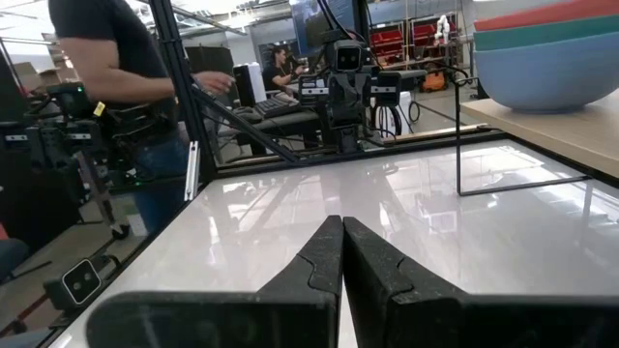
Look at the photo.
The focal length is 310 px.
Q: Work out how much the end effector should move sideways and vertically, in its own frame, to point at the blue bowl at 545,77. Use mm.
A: right by 223 mm / up by 40 mm
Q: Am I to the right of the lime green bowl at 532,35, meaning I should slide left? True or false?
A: false
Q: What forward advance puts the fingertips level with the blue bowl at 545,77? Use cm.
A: 23 cm
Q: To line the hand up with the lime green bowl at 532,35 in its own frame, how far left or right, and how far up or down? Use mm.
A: right by 203 mm / up by 79 mm
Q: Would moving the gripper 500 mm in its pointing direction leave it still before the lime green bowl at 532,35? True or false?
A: false
